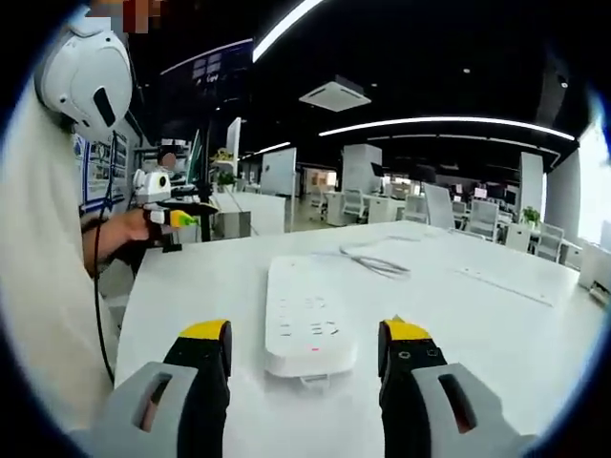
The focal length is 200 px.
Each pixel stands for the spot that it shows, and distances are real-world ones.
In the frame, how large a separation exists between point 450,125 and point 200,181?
5.062 metres

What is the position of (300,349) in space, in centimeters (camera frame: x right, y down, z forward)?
(-0.3, 8.3, 12.4)

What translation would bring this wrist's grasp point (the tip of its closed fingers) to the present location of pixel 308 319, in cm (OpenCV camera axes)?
(-0.8, 2.0, 3.5)

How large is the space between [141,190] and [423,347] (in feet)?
1.507

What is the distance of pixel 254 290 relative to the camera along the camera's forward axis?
0.273 meters

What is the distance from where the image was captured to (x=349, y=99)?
9.169 feet

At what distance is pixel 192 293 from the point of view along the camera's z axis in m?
0.241

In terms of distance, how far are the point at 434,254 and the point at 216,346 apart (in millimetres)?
555

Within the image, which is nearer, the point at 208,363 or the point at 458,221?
the point at 208,363

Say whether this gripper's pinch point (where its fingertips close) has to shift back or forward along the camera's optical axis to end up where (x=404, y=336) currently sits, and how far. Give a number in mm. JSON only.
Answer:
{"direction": "back", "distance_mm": 47}

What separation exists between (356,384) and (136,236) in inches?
16.47

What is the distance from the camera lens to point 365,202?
12.675ft

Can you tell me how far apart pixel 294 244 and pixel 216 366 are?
0.431 metres

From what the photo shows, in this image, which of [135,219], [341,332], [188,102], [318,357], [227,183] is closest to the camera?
[318,357]

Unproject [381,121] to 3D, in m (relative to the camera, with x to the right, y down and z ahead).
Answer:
(1.685, -2.427, 3.723)

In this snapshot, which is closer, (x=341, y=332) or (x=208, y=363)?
(x=208, y=363)

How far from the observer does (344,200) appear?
418.0cm

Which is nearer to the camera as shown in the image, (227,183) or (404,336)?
(404,336)

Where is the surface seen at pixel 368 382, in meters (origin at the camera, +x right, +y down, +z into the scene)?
(0.053, 0.125, 0.127)

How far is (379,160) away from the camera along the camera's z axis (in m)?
5.063

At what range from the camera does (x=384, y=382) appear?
0.202 ft

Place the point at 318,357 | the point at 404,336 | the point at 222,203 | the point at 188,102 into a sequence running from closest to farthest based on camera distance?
1. the point at 404,336
2. the point at 318,357
3. the point at 188,102
4. the point at 222,203

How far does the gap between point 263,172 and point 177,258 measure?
287.1 cm

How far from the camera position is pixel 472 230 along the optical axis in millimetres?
2062

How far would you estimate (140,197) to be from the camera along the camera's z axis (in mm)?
295

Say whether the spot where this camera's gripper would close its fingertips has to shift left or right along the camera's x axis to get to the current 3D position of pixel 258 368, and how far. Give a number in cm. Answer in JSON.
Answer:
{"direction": "left", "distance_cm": 5.1}

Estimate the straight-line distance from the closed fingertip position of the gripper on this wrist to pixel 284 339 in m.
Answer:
0.036
